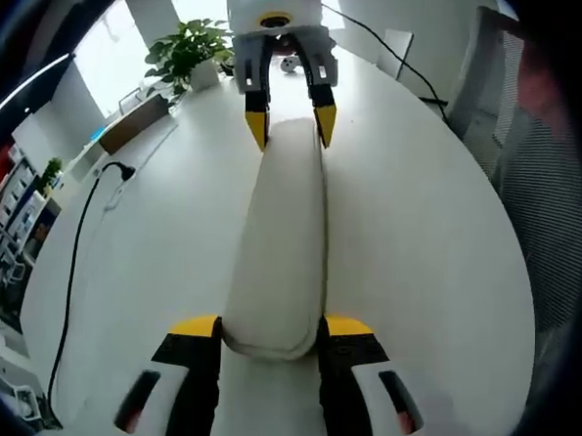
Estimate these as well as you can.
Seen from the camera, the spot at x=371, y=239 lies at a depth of 6.0 in.
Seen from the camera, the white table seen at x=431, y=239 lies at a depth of 5.5 in.
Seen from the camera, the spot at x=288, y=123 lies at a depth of 8.6 in.
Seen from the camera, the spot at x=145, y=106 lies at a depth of 21.2 in.
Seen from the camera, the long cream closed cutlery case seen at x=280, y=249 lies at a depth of 4.7 in.
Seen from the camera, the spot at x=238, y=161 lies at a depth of 10.0 in.
